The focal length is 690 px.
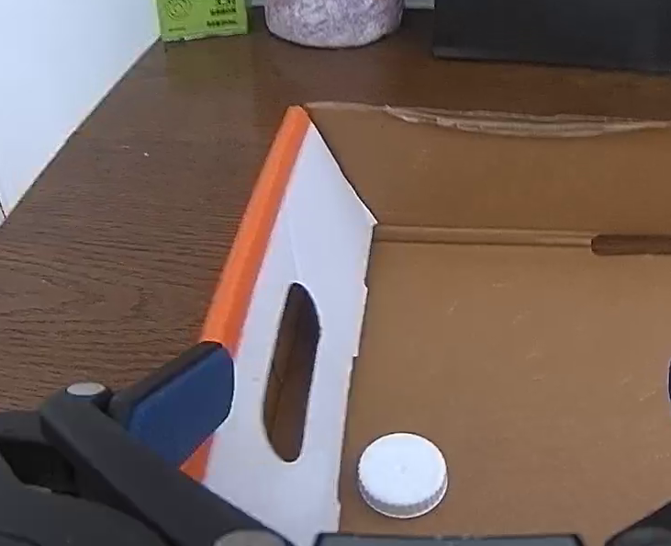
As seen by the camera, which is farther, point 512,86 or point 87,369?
point 512,86

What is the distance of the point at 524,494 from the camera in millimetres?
228

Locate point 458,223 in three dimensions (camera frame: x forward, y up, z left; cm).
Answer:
(31.7, 2.3, -5.7)

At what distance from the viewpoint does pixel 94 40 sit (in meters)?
0.654

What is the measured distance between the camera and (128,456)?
0.083m

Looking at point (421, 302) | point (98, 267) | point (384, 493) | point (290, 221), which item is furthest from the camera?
point (98, 267)

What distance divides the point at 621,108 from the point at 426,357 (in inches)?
9.71

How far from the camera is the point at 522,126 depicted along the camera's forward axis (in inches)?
10.92

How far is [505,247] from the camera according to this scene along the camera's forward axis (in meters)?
0.316

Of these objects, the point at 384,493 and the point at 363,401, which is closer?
the point at 384,493

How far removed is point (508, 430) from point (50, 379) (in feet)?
0.627

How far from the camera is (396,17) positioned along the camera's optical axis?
0.496 m

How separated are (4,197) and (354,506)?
778mm

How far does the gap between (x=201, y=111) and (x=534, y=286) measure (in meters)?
0.250

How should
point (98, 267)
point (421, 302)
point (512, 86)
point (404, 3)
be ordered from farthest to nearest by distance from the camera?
point (404, 3), point (512, 86), point (98, 267), point (421, 302)

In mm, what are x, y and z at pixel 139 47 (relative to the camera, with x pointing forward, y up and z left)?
(644, 218, 202)

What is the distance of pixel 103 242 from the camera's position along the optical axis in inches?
13.58

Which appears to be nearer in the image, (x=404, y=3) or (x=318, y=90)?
(x=318, y=90)

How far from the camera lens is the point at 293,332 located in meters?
0.239

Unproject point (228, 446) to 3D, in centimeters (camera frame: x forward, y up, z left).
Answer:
(17.9, -4.7, 3.0)

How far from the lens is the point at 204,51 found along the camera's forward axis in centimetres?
50.2

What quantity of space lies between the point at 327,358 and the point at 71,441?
165mm

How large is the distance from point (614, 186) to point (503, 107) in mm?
149
